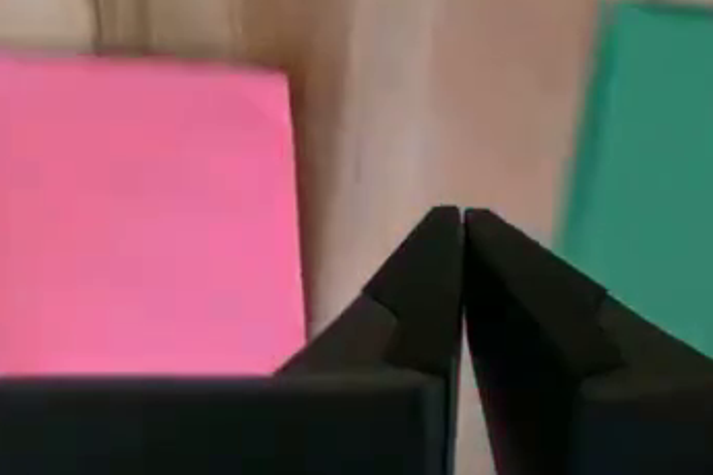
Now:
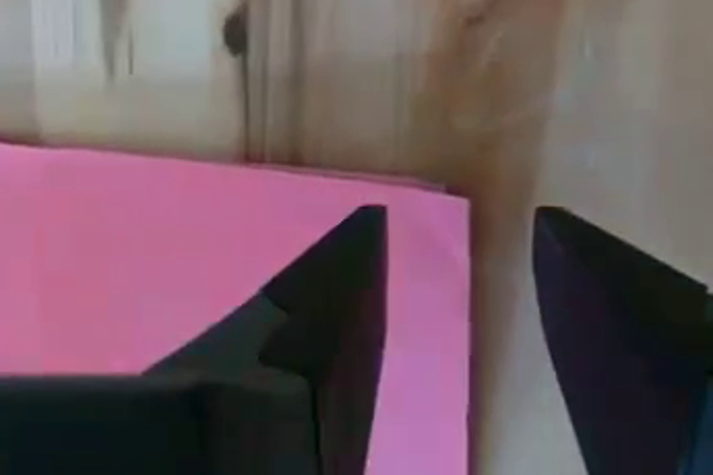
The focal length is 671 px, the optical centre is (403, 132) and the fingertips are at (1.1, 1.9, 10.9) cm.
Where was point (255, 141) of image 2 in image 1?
[106, 36]
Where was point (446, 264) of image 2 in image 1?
[274, 134]
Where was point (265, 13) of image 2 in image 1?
out of view
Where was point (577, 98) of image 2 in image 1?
out of view
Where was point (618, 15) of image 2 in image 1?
out of view
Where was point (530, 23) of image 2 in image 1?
out of view
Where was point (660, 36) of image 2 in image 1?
out of view
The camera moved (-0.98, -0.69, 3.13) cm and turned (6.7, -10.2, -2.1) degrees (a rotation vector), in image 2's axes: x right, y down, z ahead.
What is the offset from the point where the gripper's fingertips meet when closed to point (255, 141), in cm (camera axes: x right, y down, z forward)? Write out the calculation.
Same point in image 1: (106, 36)
Lens distortion: small
With the camera's turn undone = (106, 36) rotated by (-6.7, 10.2, 2.1) degrees = (244, 111)
Parallax in y = 111 - 141 = -30 px
Pixels from centre = 111 - 132 = -21 px
Depth = (focal length * move down - pixels from centre * move ahead) / parallax = (671 * (-0.69) - (-21) * 3.13) / (-30) = (-462.99 - (-65.73)) / (-30) = -397.26 / (-30) = 13.2 cm
Right of the camera = (x - centre x) * depth / focal length = (255 - 403) * 13.2 / 671 = -2.9 cm
Down from the camera = (y - centre y) * depth / focal length = (141 - 132) * 13.2 / 671 = 0.2 cm
From the fingertips = (right, down, depth) - fingertips = (-2.9, 0.2, 13.2) - (1.1, 1.9, 10.9) = (-4.0, -1.7, 2.3) cm
Between the fingers? no
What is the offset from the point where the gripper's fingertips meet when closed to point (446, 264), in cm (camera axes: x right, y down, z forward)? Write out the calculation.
Same point in image 1: (274, 134)
Lens distortion: small
With the camera's turn undone = (274, 134) rotated by (-6.7, 10.2, 2.1) degrees = (393, 210)
Parallax in y = 210 - 264 = -54 px
Pixels from centre = 210 - 132 = 78 px
Depth = (focal length * move down - pixels from centre * move ahead) / parallax = (671 * (-0.69) - 78 * 3.13) / (-54) = (-462.99 - 244.14) / (-54) = -707.13 / (-54) = 13.1 cm
Right of the camera = (x - centre x) * depth / focal length = (446 - 403) * 13.1 / 671 = 0.8 cm
Down from the camera = (y - centre y) * depth / focal length = (264 - 132) * 13.1 / 671 = 2.6 cm
From the fingertips = (right, down, depth) - fingertips = (0.8, 2.6, 13.1) - (1.1, 1.9, 10.9) = (-0.3, 0.7, 2.2) cm
Between the fingers? no
